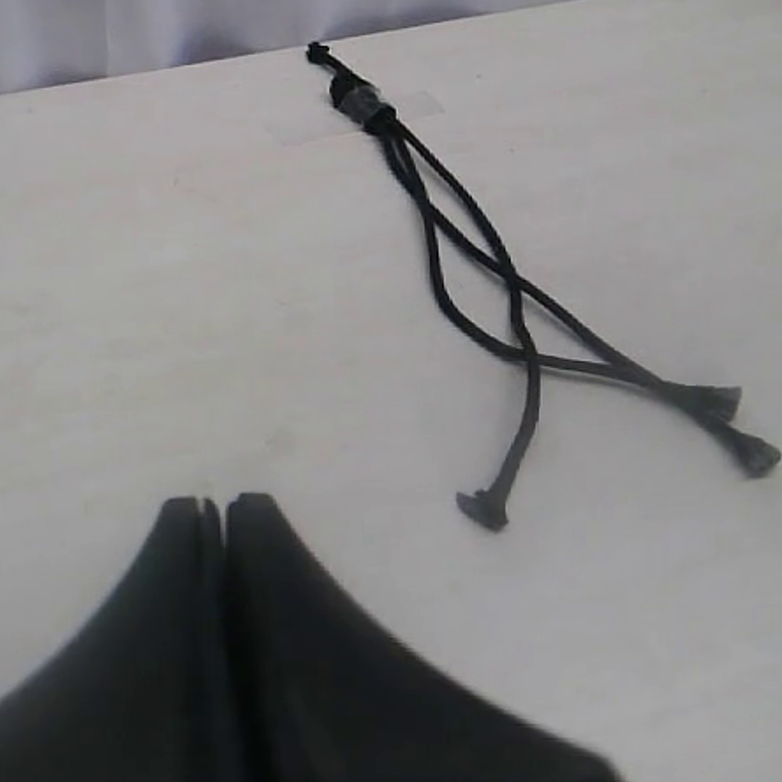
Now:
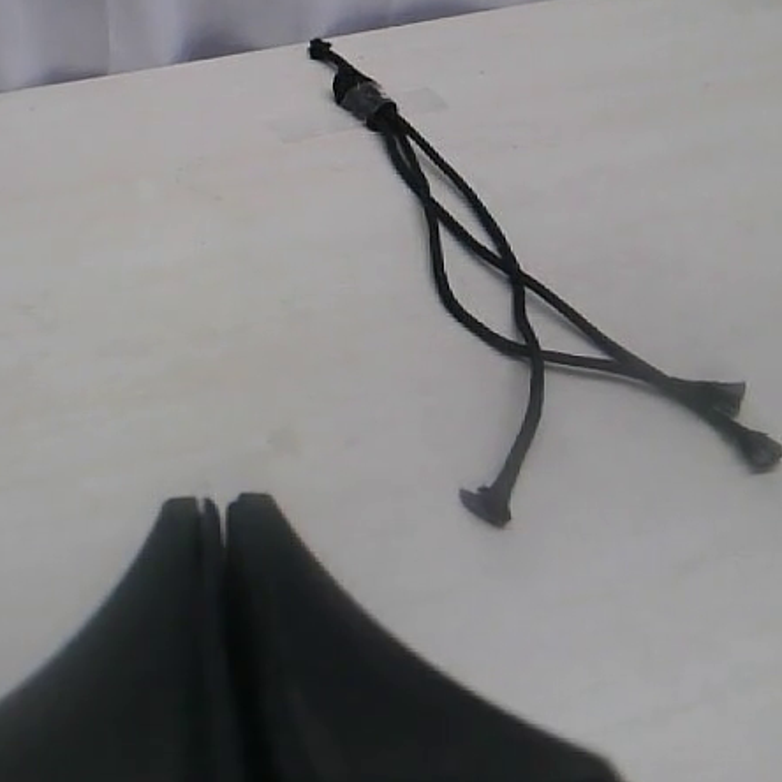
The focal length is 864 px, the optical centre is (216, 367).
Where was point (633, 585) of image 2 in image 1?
[629, 589]
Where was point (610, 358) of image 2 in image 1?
[606, 362]
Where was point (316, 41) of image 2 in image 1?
[313, 44]
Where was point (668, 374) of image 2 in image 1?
[663, 378]
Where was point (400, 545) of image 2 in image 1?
[397, 548]
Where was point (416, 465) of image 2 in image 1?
[413, 469]
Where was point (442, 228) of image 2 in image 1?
[439, 231]
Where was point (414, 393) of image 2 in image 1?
[411, 396]
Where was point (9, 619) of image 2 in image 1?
[6, 621]
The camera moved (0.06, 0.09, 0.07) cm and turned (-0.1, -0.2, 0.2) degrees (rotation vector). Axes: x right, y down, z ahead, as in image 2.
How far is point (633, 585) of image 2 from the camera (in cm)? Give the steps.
Same point in image 1: (629, 589)
Lens distortion: small
With the camera's turn undone = (629, 589) rotated by (0.1, 0.2, -0.2) degrees = (633, 586)
Shift in y = 586 - 585 = 1 px, too small to triangulate
Depth ~ 40.5 cm
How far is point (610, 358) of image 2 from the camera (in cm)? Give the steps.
Same point in image 1: (606, 362)
Lens distortion: small
With the camera's turn undone = (606, 362) rotated by (0.1, 0.2, -0.2) degrees = (610, 359)
Shift in y = 359 - 358 = 1 px, too small to triangulate
Depth ~ 49.6 cm
